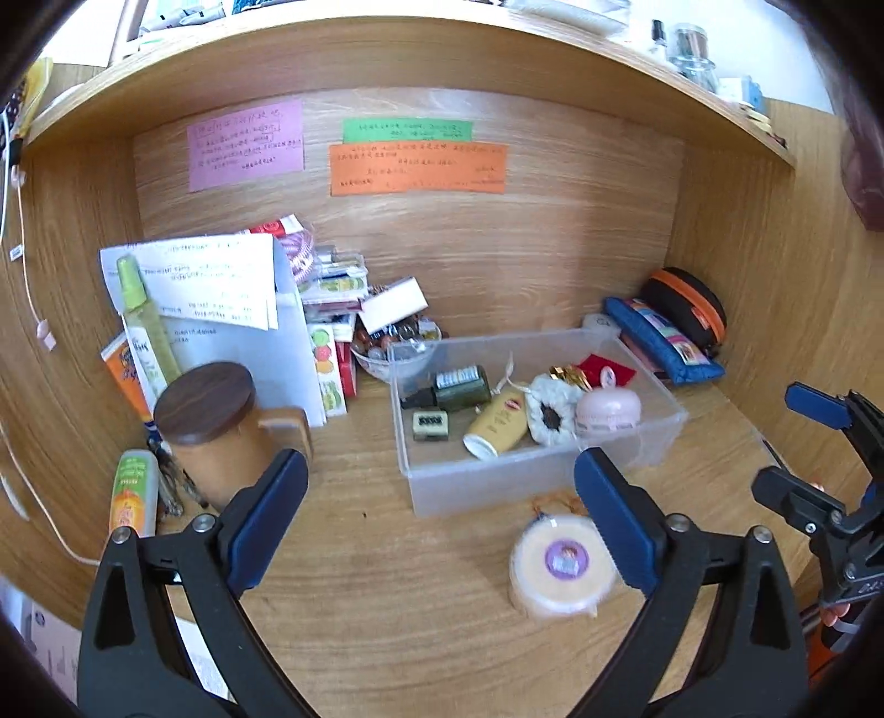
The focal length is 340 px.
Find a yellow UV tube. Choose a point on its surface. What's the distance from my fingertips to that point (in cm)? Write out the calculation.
Where the fingertips would meet: pixel (441, 446), depth ≈ 13.1 cm
Yellow UV tube: pixel (498, 422), depth ≈ 31.3 cm
Forward = object depth - fingertip depth = 31.3 - 13.1 = 18.2 cm
Right of the fingertips ≈ 5.3 cm
Down from the fingertips ≈ 2.6 cm
Total distance = √(forward² + right² + down²) = √(18.2² + 5.3² + 2.6²) = 19.1 cm
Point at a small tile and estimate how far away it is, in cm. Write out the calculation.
Location: (430, 426)
Edge pixels: (412, 424), (448, 424)
Apparent size = 448 - 412 = 36 px
Physical size ≈ 3.5 cm
Distance from the camera = focal length · physical size / apparent size = 340 · 3.5 / 36 = 33.1 cm
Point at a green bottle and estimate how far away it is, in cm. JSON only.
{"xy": [461, 387], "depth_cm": 33.2}
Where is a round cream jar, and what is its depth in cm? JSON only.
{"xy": [561, 568], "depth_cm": 16.4}
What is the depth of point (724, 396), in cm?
38.2
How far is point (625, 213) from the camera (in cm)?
42.5
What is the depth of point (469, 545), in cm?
23.8
